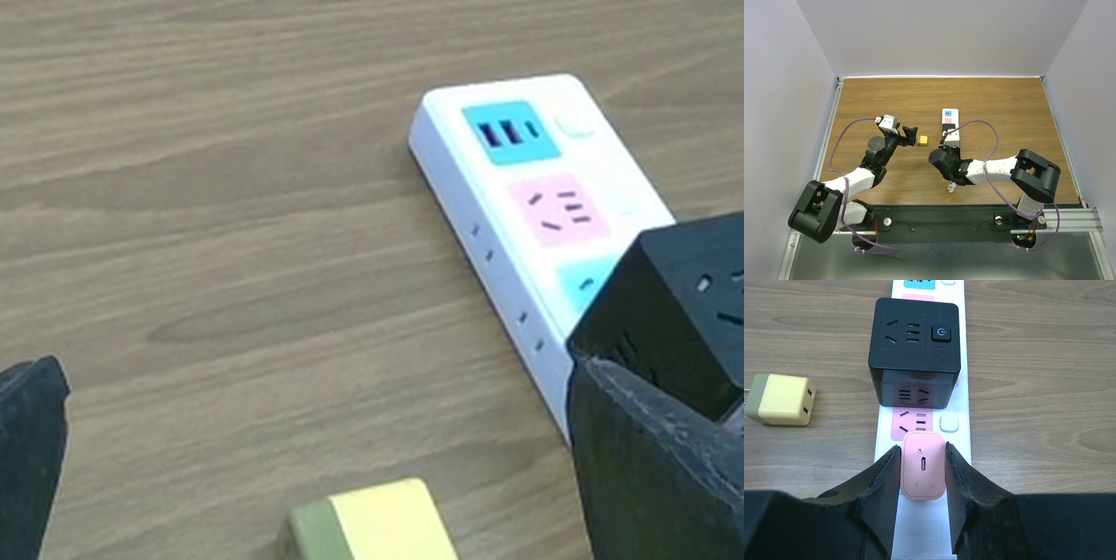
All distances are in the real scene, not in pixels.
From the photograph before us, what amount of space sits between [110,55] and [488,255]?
0.186m

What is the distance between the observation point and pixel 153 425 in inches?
12.31

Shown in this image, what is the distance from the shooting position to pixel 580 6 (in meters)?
0.518

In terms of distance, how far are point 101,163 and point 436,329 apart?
0.477ft

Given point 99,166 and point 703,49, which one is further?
point 703,49

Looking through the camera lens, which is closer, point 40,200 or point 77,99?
point 40,200

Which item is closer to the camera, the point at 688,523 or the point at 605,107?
the point at 688,523

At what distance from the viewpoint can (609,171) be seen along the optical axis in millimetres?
392

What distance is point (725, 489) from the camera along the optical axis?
0.093 meters

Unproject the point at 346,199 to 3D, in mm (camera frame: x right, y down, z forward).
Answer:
(-11, -33, 393)

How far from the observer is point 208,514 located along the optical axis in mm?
299

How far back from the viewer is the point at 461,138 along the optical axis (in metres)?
0.384

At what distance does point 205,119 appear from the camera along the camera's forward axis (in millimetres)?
403

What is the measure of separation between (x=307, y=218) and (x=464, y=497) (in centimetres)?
12.6

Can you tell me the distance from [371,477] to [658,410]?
0.210 m

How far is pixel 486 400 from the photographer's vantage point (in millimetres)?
348

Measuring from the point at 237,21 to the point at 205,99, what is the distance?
2.25 inches

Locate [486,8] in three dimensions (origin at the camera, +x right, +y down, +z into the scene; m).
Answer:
(0.059, -0.140, 0.497)

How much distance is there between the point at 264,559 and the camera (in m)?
0.294

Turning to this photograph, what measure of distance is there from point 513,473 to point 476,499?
0.059 feet

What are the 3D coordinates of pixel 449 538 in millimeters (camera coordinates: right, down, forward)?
(25, 83, 312)

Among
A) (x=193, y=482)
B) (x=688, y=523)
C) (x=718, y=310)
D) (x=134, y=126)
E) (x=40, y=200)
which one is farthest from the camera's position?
(x=134, y=126)

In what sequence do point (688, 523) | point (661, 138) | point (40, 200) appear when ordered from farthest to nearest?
point (661, 138)
point (40, 200)
point (688, 523)
